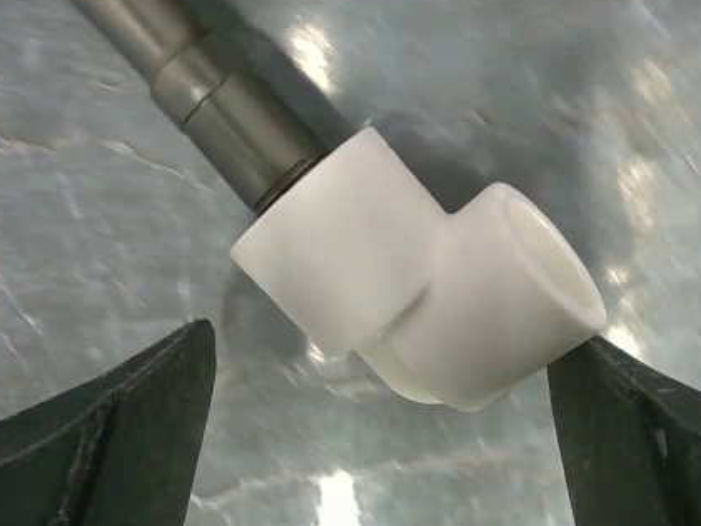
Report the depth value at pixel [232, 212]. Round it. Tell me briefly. In this image, the depth of pixel [232, 212] is roughly 15 centimetres.
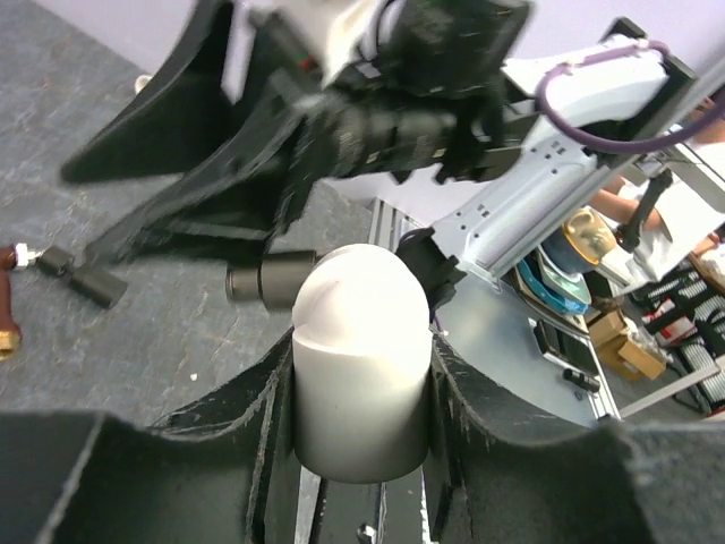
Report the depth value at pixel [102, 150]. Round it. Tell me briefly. In this image, the depth of pixel [102, 150] is roughly 21 centimetres.
